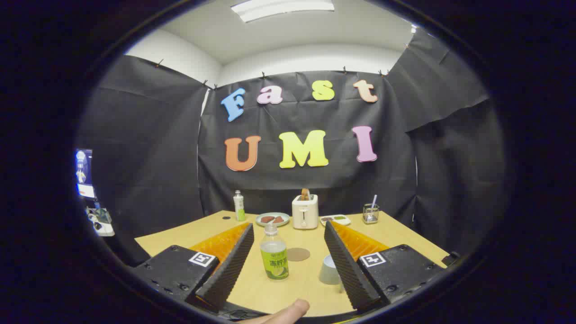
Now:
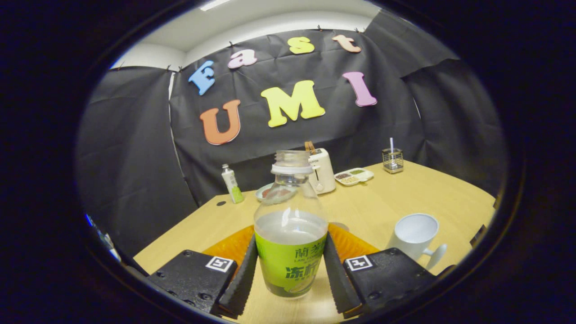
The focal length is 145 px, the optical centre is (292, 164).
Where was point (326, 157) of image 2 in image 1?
[315, 204]
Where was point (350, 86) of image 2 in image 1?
[356, 141]
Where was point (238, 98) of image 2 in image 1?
[260, 135]
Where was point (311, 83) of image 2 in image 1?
[323, 133]
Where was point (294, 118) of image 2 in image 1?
[301, 164]
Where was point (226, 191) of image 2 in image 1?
[233, 210]
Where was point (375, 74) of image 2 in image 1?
[383, 128]
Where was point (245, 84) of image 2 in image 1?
[267, 123]
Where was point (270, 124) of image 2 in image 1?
[281, 165]
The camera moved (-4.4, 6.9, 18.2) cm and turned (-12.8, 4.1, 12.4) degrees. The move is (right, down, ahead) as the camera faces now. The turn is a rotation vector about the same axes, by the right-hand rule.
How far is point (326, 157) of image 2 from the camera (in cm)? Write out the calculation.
In image 1: (315, 204)
Lens distortion: too large to triangulate
Estimated depth ≈ 51.4 cm
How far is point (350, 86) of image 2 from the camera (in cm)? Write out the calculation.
In image 1: (356, 141)
Lens distortion: too large to triangulate
Estimated depth ≈ 71.9 cm
